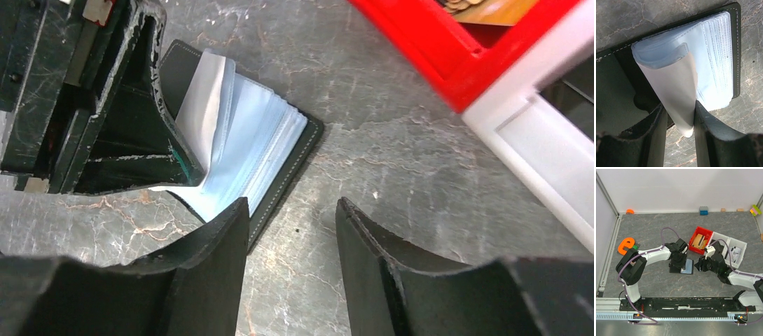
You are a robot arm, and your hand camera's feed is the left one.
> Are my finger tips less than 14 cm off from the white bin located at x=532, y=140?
yes
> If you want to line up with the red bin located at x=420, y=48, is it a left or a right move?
Right, judging by the image.
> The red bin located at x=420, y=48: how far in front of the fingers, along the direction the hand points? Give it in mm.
Close to 58 mm.
